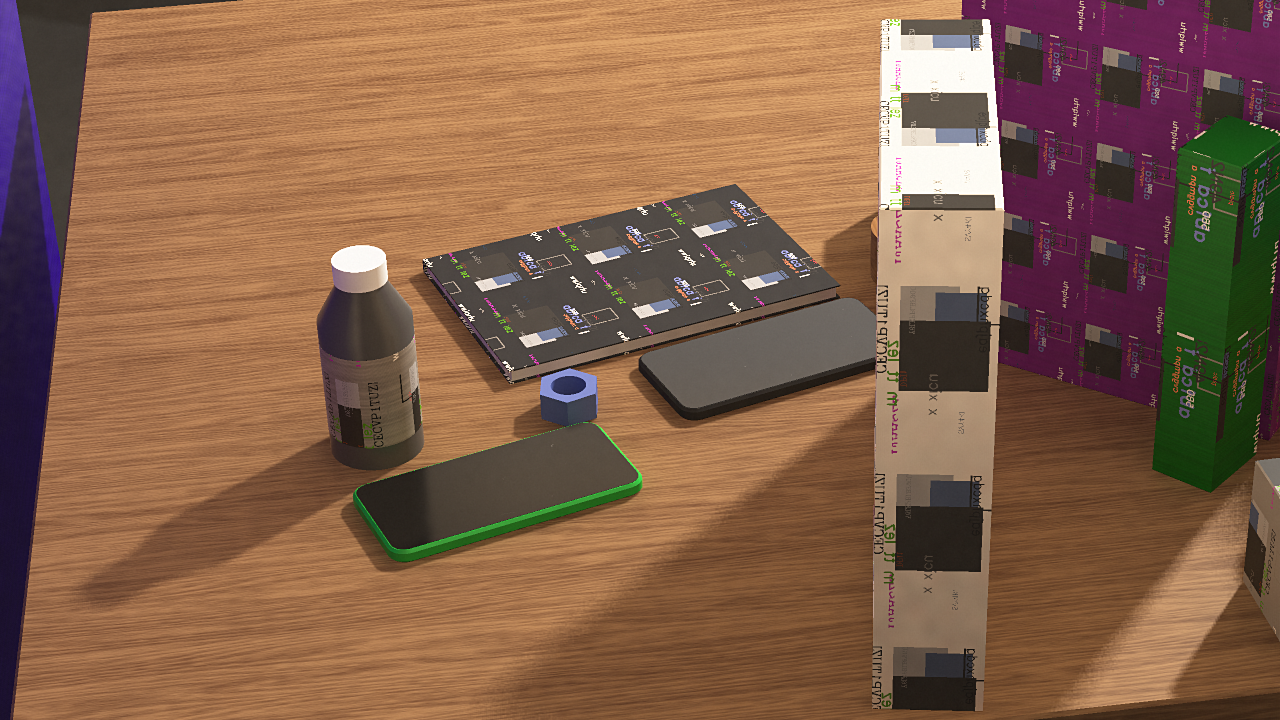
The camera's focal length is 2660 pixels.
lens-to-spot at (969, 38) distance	1.30m
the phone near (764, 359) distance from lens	1.57m
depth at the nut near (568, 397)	1.52m
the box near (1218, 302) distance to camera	1.39m
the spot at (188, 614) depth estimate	1.39m
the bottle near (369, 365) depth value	1.46m
